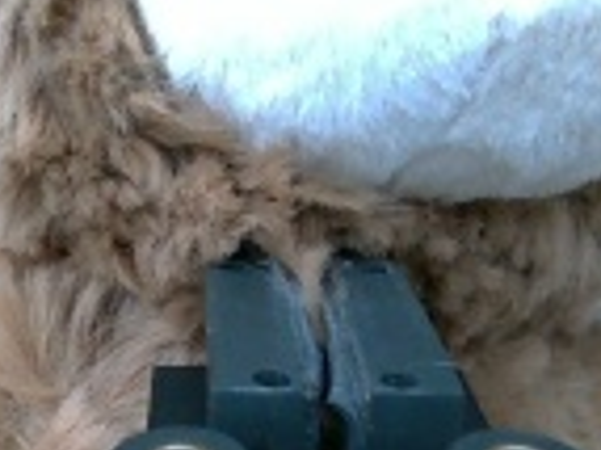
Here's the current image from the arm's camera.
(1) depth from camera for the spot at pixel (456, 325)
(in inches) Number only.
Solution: 5.7
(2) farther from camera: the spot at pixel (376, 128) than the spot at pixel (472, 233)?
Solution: no
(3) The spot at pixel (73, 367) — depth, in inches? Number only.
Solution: 5.0
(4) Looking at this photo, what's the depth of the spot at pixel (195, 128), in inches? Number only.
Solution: 4.7
